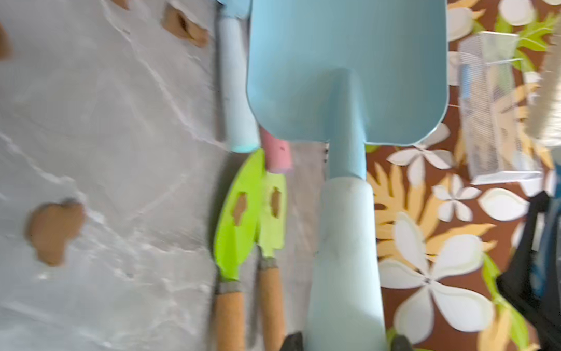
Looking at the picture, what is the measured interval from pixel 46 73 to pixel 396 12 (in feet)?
0.512

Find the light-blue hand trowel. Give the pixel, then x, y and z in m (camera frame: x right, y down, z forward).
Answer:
(347, 35), at (0.024, -0.047, 0.120)

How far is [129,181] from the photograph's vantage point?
0.727ft

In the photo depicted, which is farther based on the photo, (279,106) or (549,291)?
(549,291)

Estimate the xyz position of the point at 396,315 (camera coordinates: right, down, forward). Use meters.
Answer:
(0.259, 0.288, 0.743)

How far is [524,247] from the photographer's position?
0.239 metres

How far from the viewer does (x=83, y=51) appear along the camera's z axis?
0.192m

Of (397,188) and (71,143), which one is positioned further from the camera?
(397,188)

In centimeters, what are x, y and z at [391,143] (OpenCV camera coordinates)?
(3.9, -1.1, 11.7)

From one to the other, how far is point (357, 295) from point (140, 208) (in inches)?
6.90

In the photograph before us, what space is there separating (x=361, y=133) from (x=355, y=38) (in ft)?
0.111

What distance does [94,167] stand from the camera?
0.199 meters

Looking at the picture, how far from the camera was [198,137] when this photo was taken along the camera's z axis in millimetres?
280

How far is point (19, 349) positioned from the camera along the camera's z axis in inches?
6.73

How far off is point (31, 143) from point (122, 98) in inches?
2.14

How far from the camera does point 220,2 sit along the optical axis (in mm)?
294

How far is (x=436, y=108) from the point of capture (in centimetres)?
11.2

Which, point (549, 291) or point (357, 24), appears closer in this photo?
point (357, 24)
